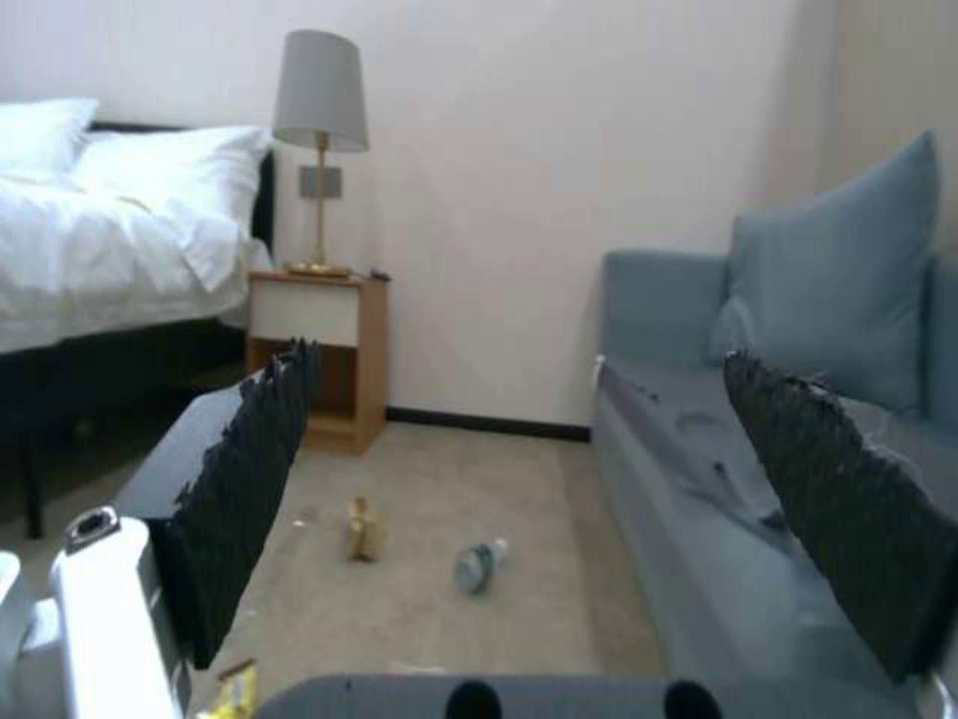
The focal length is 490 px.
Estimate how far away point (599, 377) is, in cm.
155.1
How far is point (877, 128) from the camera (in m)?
1.521
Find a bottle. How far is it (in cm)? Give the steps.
Location: (477, 562)
Edge pixels: (462, 552), (493, 572)
Apparent span = sqrt((493 - 462)^2 + (572 - 552)^2) = 37 px
Physical span: about 7.8 cm
Depth = focal length * physical span / apparent span = 490 * 7.8 / 37 = 103.3 cm
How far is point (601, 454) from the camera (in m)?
1.487
